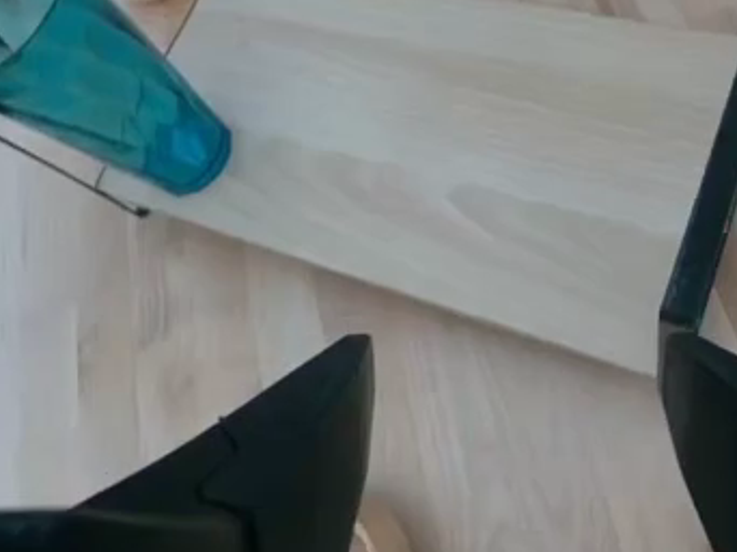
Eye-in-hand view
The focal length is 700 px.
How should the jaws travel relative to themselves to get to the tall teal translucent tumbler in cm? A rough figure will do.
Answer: left: 20, up: 4, forward: 22
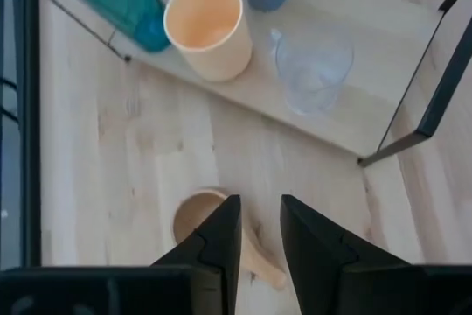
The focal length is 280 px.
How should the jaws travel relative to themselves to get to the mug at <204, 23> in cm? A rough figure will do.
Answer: left: 5, up: 9, forward: 28
